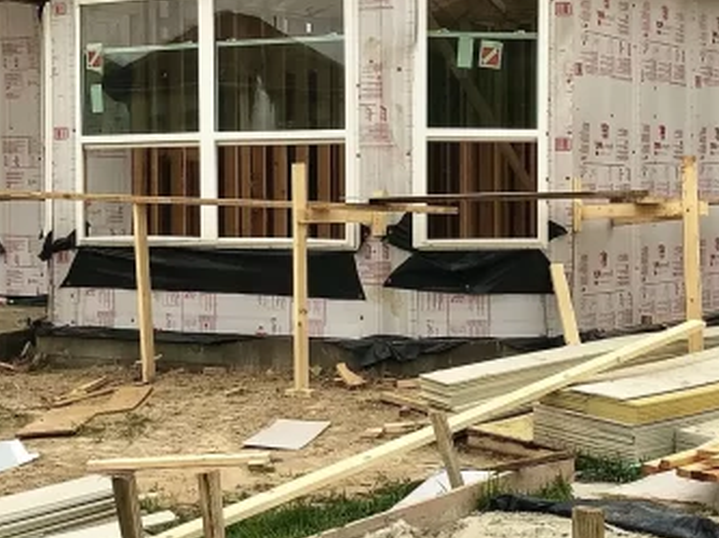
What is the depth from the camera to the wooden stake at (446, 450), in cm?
621.9
